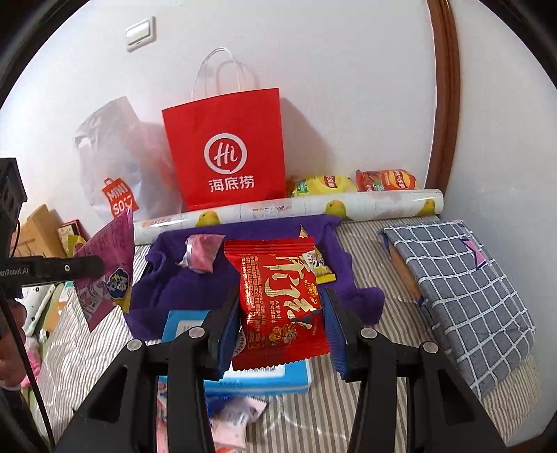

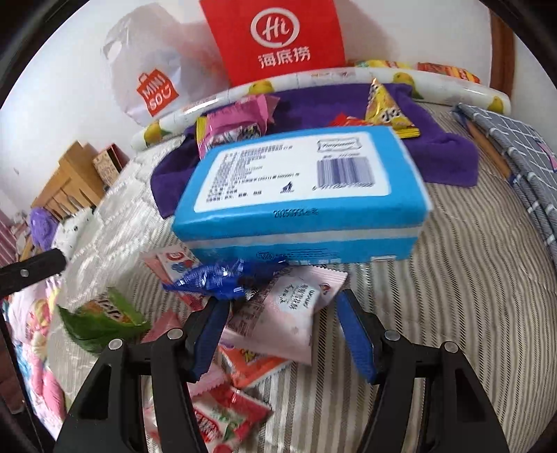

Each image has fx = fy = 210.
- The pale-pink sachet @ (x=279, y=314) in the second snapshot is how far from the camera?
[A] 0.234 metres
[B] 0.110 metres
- B
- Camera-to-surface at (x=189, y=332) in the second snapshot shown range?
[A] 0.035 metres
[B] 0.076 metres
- B
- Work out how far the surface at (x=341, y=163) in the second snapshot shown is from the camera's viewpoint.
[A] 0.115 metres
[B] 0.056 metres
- A
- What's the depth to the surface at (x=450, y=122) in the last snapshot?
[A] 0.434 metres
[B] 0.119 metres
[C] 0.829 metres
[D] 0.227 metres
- D
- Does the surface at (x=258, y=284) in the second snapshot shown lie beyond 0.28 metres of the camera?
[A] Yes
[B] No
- B
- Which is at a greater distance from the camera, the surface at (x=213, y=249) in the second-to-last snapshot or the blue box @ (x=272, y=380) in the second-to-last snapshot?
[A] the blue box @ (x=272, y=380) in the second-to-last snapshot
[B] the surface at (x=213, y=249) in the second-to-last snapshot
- B
